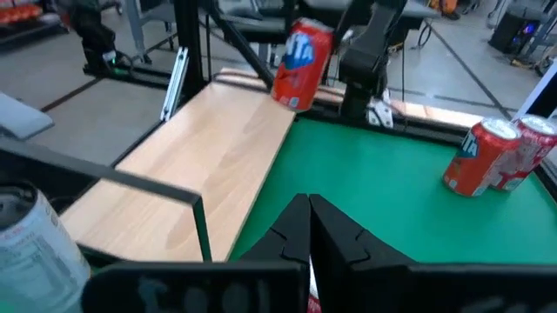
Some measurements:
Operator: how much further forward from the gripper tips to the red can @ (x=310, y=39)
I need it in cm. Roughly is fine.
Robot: ~32 cm
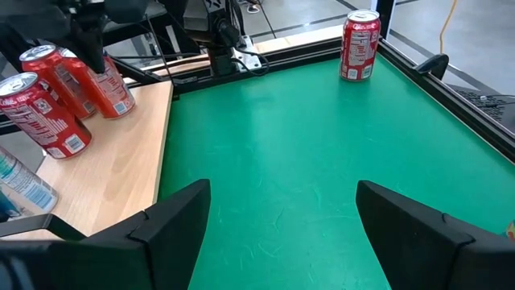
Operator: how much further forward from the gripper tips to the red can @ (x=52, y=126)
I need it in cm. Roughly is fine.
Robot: ~26 cm
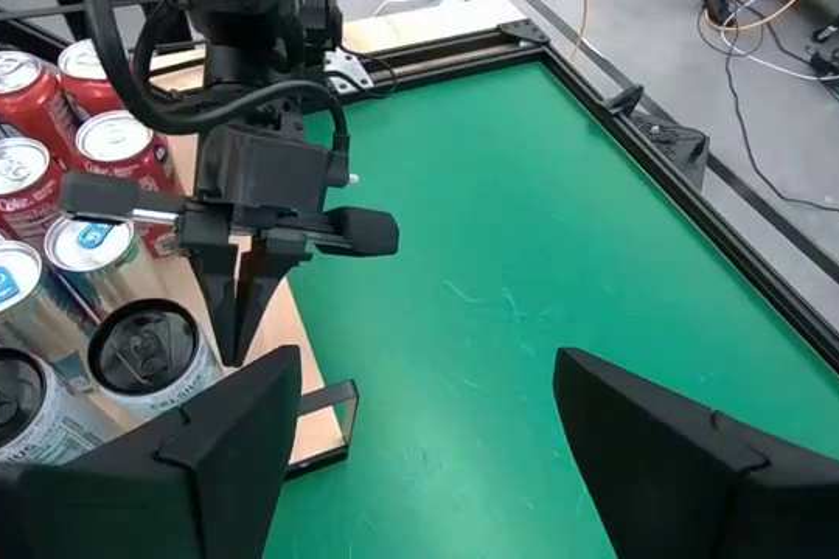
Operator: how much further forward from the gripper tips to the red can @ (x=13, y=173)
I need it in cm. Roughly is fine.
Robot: ~26 cm
